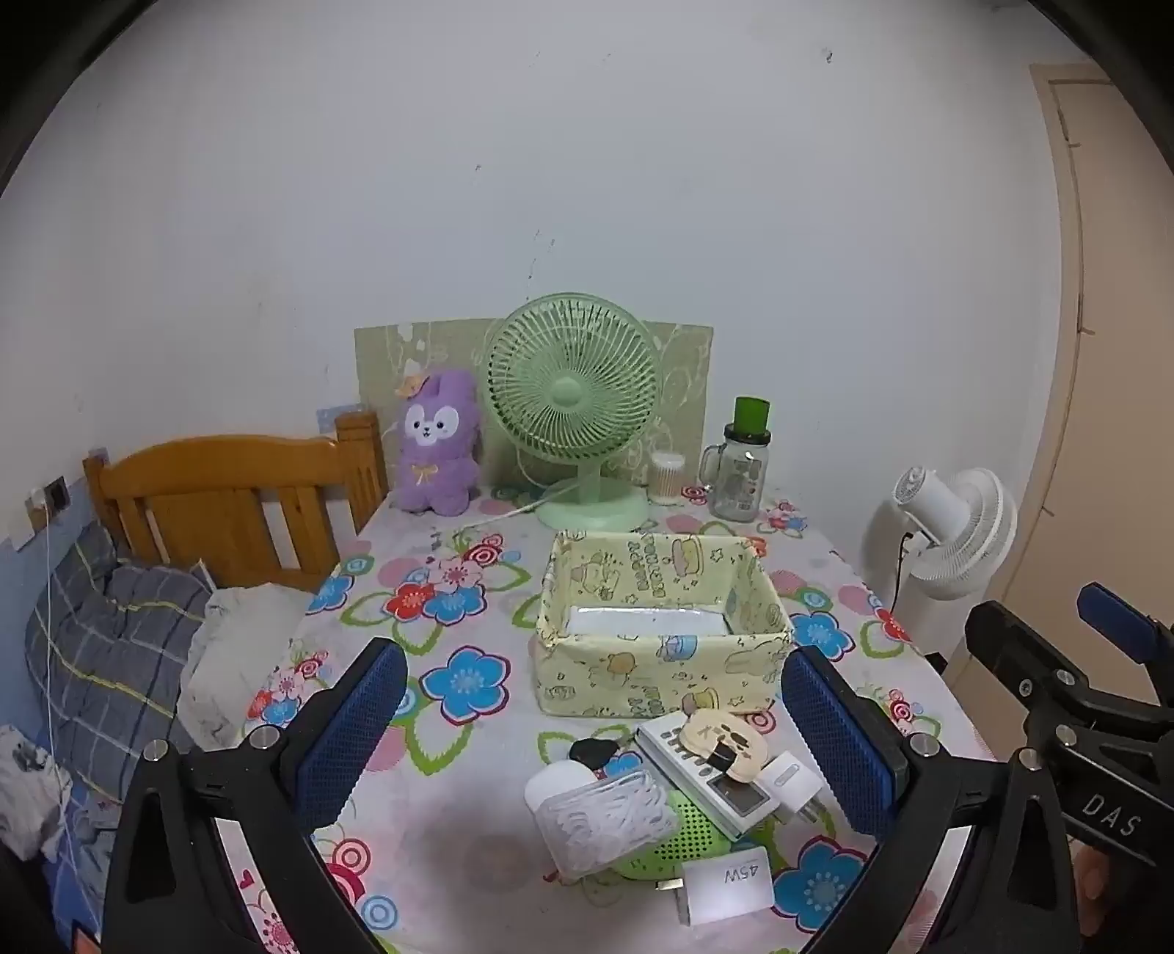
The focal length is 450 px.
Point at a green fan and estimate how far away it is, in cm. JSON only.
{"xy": [569, 369], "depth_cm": 49.4}
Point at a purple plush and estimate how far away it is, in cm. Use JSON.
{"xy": [438, 472], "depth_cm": 65.2}
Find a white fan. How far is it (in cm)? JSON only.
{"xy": [968, 518], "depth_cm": 66.2}
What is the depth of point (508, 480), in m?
0.783
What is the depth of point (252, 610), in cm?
52.5
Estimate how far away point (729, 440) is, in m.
0.652
